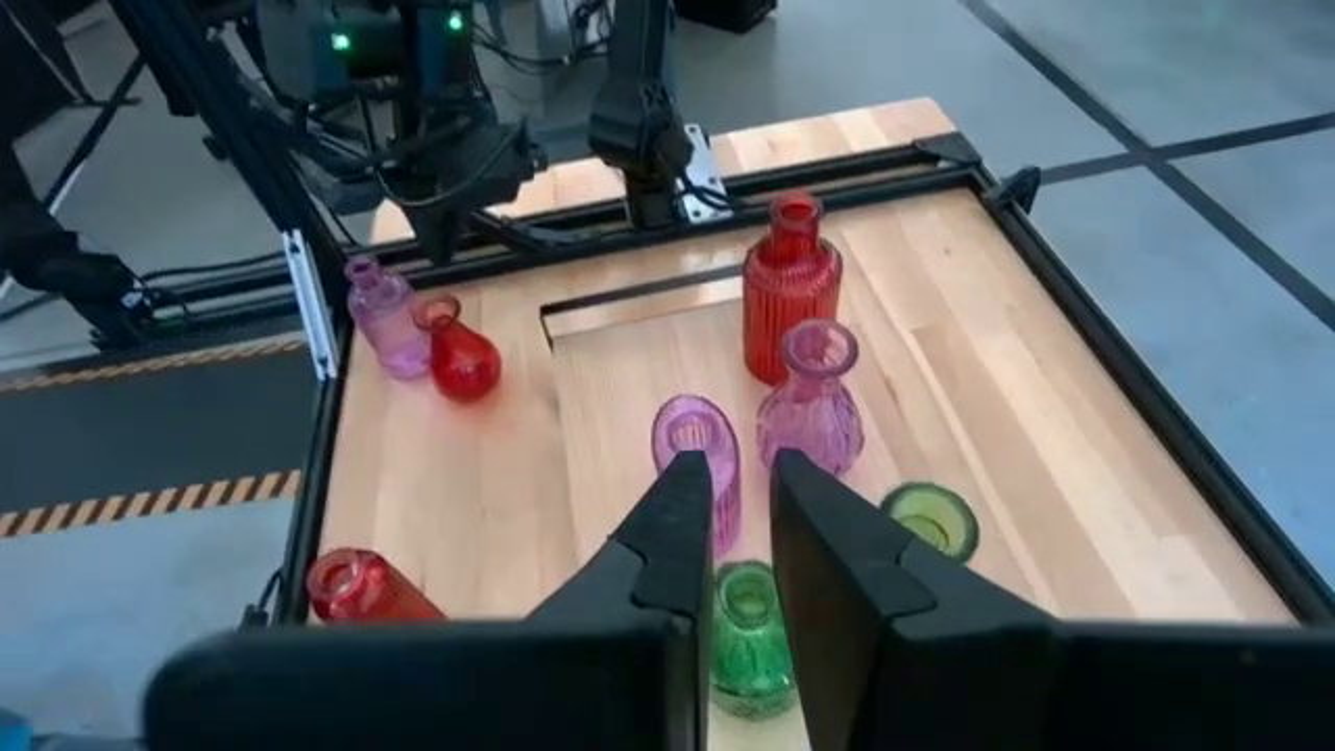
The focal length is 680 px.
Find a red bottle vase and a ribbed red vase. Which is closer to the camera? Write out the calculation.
Red bottle vase: at (466, 355), depth ≈ 63.1 cm
Ribbed red vase: at (795, 261), depth ≈ 38.8 cm
Comparison: 38.8 < 63.1
Closer: ribbed red vase
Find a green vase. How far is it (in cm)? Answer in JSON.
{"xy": [754, 681], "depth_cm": 29.6}
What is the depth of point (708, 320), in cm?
50.5
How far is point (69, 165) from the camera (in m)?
2.520
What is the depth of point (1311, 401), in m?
1.538
